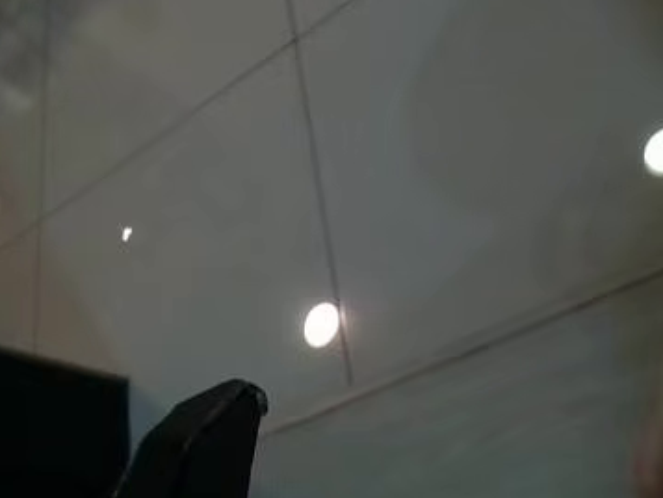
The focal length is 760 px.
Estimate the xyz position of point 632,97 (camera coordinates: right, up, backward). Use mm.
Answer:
(310, 157, -766)

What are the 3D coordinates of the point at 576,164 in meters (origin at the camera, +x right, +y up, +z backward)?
(0.260, 0.091, -0.790)

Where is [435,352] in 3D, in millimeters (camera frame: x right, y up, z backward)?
(113, -113, -819)

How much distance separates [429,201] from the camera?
33.83 inches

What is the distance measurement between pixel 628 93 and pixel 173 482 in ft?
2.56

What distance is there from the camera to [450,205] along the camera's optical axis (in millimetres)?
847

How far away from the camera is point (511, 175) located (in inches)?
32.34

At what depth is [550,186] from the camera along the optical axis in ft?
2.62

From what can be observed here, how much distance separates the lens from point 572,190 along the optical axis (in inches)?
31.00

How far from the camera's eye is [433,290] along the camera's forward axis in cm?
83.4

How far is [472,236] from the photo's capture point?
82.6 cm

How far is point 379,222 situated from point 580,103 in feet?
0.85

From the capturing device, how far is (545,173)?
0.81 m

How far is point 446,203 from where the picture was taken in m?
0.85
